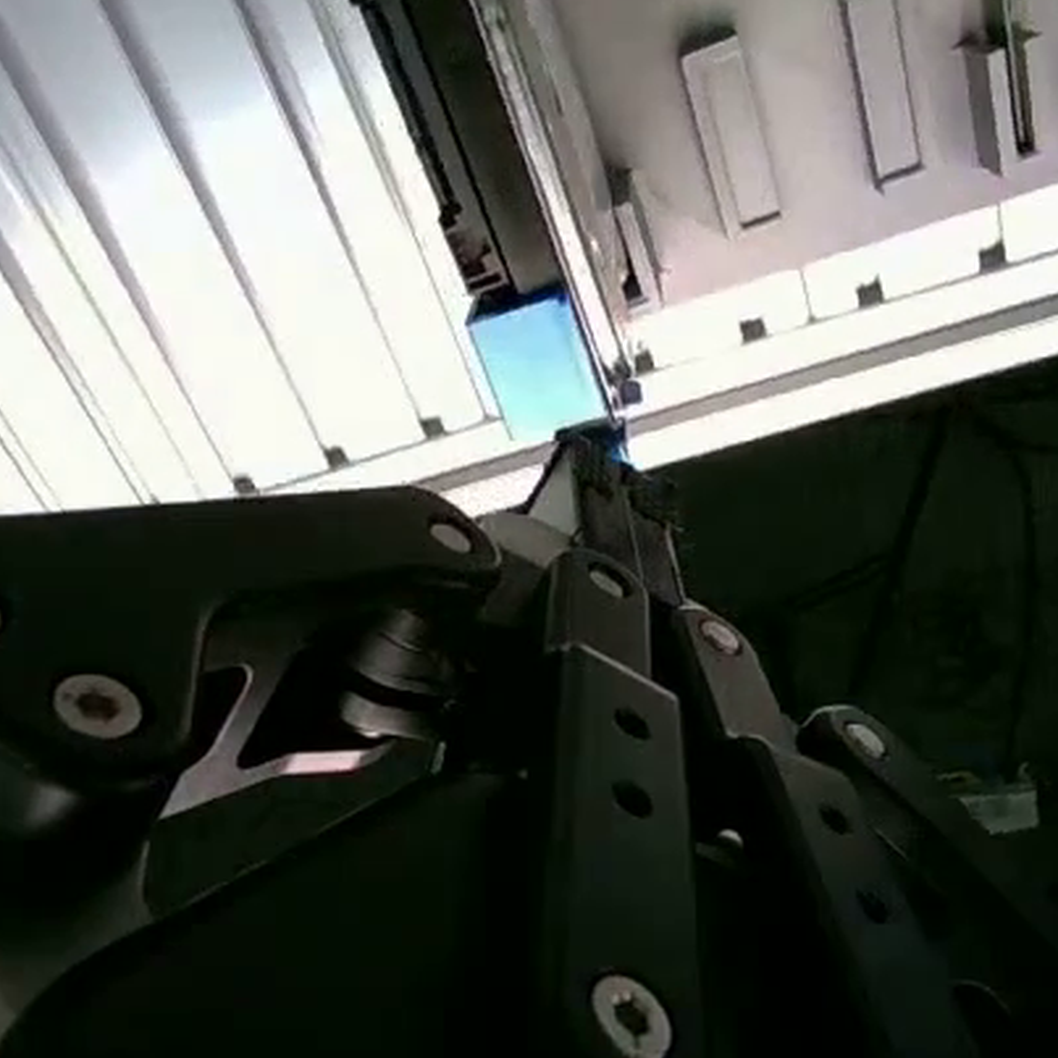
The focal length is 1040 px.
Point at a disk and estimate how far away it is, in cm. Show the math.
Location: (534, 358)
Edges: (489, 383), (585, 347)
Size in the image = √((585 - 489)² + (383 - 347)²) = 103 px
Real size ≈ 2.0 cm
Distance = focal length × real size / size in the image = 1040 × 2.0 / 103 = 20.2 cm
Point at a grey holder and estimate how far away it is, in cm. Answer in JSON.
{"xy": [922, 195], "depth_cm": 31.9}
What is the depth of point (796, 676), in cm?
144.4
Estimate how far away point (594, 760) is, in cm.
8.6
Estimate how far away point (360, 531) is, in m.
0.107
